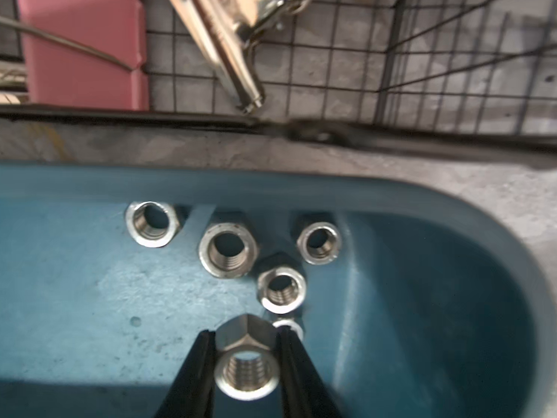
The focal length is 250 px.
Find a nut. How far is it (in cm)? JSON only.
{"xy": [247, 364], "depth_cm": 9.1}
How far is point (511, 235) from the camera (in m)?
0.048
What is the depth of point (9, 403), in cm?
13.4
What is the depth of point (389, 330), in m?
0.108
